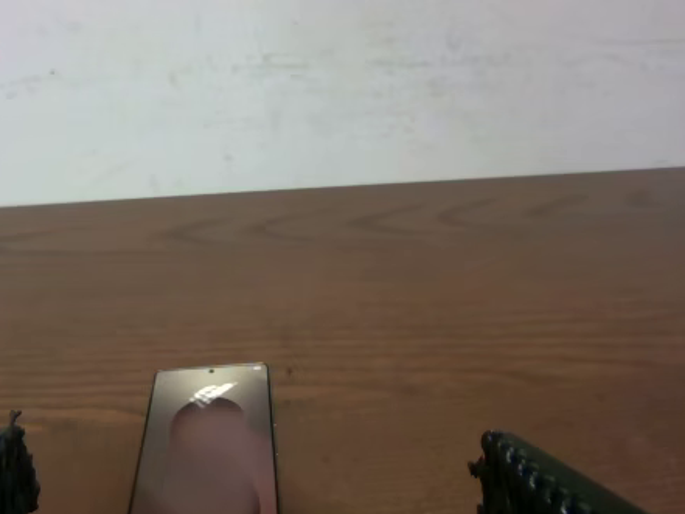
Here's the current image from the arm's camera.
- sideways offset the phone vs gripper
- 33 mm left.
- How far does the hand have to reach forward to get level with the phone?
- 117 mm.
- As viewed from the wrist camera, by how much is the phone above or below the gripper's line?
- 147 mm down.
